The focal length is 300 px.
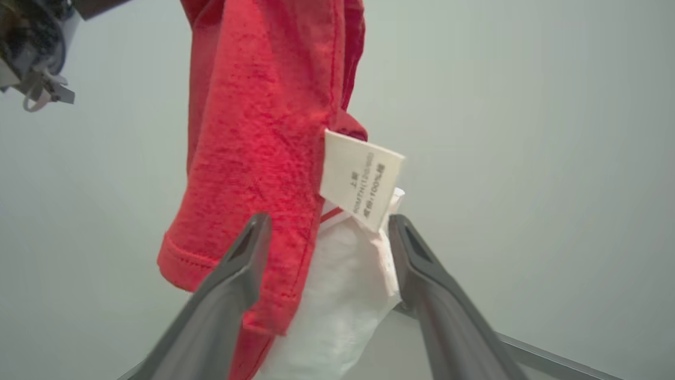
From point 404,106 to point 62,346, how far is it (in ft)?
2.45

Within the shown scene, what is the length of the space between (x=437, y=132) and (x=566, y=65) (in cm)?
21.6

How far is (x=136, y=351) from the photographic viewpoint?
0.54 meters

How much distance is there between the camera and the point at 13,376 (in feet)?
1.23

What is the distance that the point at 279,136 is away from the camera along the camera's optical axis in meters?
0.13

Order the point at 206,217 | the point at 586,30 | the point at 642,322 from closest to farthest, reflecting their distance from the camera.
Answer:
the point at 206,217, the point at 586,30, the point at 642,322

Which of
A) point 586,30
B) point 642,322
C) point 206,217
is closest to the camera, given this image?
point 206,217

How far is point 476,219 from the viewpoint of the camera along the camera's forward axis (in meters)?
0.61

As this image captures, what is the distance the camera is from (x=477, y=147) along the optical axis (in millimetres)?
565

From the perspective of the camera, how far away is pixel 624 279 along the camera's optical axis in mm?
507

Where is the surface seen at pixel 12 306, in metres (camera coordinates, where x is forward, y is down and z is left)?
(0.365, 0.166, 0.464)

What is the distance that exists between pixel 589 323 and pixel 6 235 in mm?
965

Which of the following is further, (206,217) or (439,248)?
(439,248)

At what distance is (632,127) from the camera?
1.470ft

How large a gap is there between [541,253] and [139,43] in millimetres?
795

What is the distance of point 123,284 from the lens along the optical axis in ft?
1.64

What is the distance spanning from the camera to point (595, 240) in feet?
1.69

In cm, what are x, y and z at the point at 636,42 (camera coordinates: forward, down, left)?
(41.6, -20.8, -42.2)

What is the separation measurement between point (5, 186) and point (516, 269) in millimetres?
857

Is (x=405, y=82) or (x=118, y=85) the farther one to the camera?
(x=405, y=82)

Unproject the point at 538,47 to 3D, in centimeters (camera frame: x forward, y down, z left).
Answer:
(47.3, -22.3, -31.6)

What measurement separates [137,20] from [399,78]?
1.522ft
